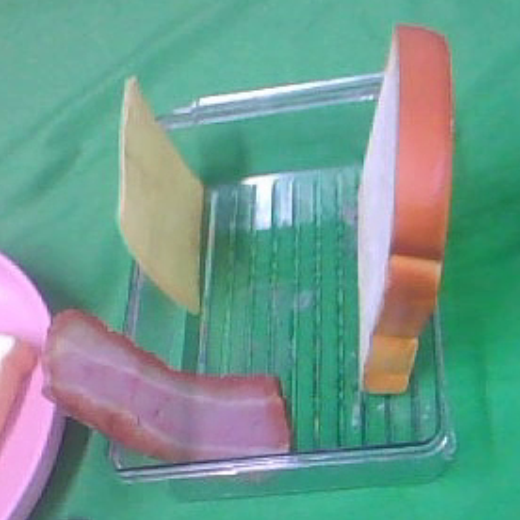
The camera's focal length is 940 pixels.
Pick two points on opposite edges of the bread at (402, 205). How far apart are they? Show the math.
Physical span ≈ 14.6 cm
Opposite edges: (385, 392), (420, 26)
Span in the image = √((420 - 385)² + (392 - 26)²) = 368 px
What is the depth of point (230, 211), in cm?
47.5
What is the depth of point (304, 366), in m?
0.423
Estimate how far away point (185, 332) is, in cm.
44.2
